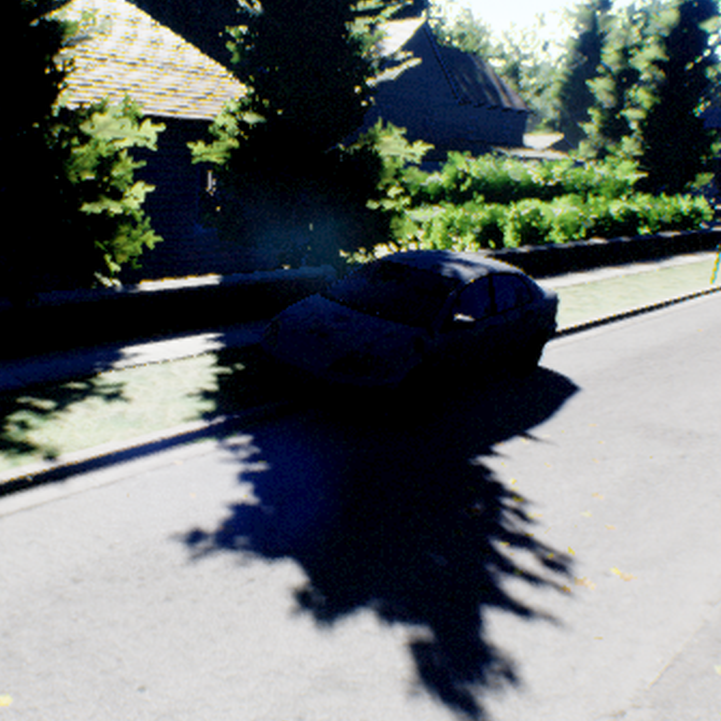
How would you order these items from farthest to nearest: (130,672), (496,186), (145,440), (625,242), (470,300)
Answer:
1. (496,186)
2. (625,242)
3. (470,300)
4. (145,440)
5. (130,672)

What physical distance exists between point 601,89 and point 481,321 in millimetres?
69120

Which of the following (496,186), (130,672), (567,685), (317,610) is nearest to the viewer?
(130,672)

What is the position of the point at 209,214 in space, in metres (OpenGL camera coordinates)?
(-3.06, 2.93, -13.36)

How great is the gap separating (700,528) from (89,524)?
5.15 metres

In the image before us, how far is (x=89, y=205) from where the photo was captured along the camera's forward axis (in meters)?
9.73

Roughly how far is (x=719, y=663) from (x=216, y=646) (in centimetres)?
312

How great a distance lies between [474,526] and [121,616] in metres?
3.01

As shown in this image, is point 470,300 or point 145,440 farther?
point 470,300

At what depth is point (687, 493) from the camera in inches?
282

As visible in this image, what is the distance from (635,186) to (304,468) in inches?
2051

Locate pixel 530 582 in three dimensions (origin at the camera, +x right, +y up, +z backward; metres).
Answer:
(1.18, -1.60, -5.31)

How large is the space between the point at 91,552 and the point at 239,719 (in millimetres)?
1874

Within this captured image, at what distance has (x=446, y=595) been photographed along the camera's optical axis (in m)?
5.00

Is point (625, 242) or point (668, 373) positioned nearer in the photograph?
point (668, 373)

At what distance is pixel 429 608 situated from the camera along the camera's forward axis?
4.83 metres

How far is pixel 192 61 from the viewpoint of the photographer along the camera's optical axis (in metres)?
15.8

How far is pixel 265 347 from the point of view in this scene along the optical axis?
26.3ft

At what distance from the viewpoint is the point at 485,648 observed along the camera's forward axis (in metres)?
4.52

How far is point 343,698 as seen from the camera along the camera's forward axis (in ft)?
12.9

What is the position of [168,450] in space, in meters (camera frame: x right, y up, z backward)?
(-1.93, -0.90, -6.67)

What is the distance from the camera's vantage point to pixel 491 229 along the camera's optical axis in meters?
18.3

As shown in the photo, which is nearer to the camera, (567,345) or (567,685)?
(567,685)
